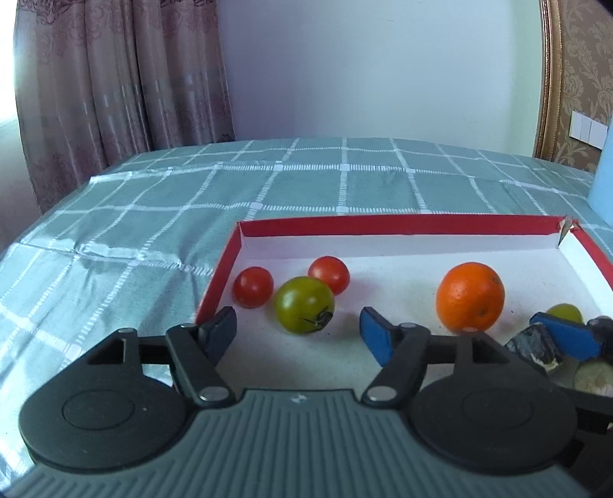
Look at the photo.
distance from camera to the glossy green tomato at (305, 305) (millimetres) = 148
measured depth of point (503, 360) (millimetres) = 64
viewer distance to point (465, 266) (millimetres) = 147
measured depth of point (397, 337) (millimetres) = 99
